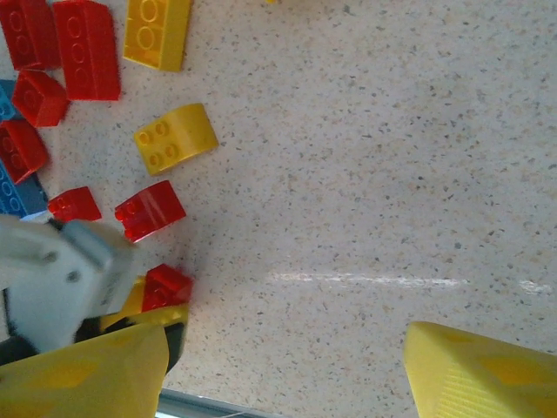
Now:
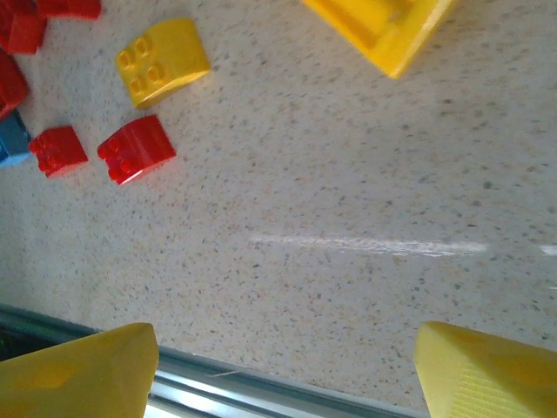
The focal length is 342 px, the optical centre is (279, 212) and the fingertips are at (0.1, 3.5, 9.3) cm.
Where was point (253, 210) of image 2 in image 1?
[257, 264]
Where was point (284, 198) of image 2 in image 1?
[284, 254]
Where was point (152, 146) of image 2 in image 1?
[165, 209]
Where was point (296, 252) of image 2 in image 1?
[296, 301]
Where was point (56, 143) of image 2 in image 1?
[73, 203]
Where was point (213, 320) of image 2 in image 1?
[219, 364]
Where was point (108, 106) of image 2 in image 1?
[123, 171]
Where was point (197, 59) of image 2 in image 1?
[207, 138]
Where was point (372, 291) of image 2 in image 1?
[365, 335]
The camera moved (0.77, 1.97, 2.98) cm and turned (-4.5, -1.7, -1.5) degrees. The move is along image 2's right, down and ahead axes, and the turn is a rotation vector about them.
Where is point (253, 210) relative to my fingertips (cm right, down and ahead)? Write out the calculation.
Same point in image 1: (257, 264)
Lens distortion: small
Corrected for the turn = (257, 264) rotated by (4.5, 1.7, 1.5) degrees = (266, 236)
Shift in y = 236 − 210 = 26 px
Pixels from centre = 236 − 212 = 24 px
Depth = (focal length × move down − pixels from centre × move ahead) ÷ shift = (342 × 1.97 − 24 × 2.98) ÷ 26 = (673.74 − 71.52) ÷ 26 = 602.22 ÷ 26 = 23.2 cm
Right of the camera = (x − centre x) × depth ÷ focal length = (253 − 279) × 23.2 ÷ 342 = -1.8 cm
Down from the camera = (y − centre y) × depth ÷ focal length = (210 − 212) × 23.2 ÷ 342 = -0.1 cm
From the fingertips = (right, down, depth) − fingertips = (-1.8, -0.1, 23.2) − (0.1, 3.5, 9.3) = (-1.9, -3.6, 13.9) cm
Between the fingers? no
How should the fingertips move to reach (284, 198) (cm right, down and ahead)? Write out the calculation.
Same point in image 1: (284, 254)
Lens distortion: small
Corrected for the turn = (284, 254) rotated by (4.5, 1.7, 1.5) degrees = (293, 227)
Shift in y = 227 − 198 = 29 px
Pixels from centre = 227 − 212 = 15 px
Depth = (focal length × move down − pixels from centre × move ahead) ÷ shift = (342 × 1.97 − 15 × 2.98) ÷ 29 = (673.74 − 44.7) ÷ 29 = 629.04 ÷ 29 = 21.7 cm
Right of the camera = (x − centre x) × depth ÷ focal length = (284 − 279) × 21.7 ÷ 342 = 0.3 cm
Down from the camera = (y − centre y) × depth ÷ focal length = (198 − 212) × 21.7 ÷ 342 = -0.9 cm
From the fingertips = (right, down, depth) − fingertips = (0.3, -0.9, 21.7) − (0.1, 3.5, 9.3) = (0.2, -4.4, 12.4) cm
Between the fingers? no
